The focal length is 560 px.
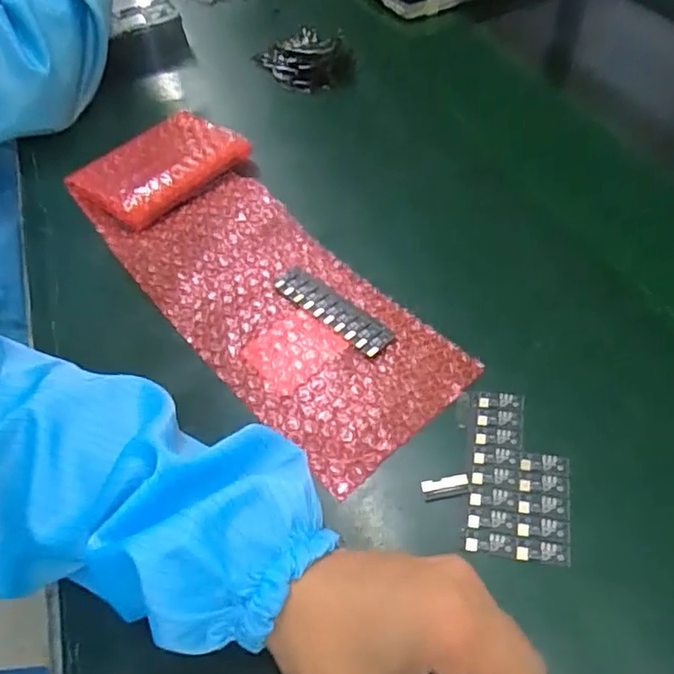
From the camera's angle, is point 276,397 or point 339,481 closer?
point 339,481

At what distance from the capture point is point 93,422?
26.8 centimetres

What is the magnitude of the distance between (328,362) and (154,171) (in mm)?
247

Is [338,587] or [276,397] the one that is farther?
[276,397]

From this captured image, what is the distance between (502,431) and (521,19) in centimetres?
64.6

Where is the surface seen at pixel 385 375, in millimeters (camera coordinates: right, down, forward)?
(30, 24, 344)

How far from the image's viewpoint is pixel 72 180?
1.581 ft

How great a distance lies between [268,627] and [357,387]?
15.9 cm

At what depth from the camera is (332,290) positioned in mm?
390

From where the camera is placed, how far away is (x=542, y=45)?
2.803 feet

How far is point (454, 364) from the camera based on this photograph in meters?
0.341

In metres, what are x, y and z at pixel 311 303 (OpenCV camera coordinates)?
(-0.017, -0.022, 0.384)

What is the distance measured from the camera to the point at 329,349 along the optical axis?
0.360 m

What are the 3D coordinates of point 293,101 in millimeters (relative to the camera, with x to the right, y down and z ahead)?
(-44, -241, 587)

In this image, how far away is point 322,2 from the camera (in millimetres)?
750

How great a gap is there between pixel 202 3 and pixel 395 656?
2.658 ft

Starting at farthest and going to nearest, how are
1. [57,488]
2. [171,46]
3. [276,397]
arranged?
[171,46] → [276,397] → [57,488]

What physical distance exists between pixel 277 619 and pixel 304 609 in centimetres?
1.2

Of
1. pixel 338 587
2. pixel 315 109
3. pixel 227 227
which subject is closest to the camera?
pixel 338 587

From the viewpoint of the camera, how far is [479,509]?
287 mm

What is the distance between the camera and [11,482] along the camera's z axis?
0.256 meters

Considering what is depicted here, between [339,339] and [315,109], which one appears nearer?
[339,339]

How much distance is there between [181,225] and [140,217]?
0.037m
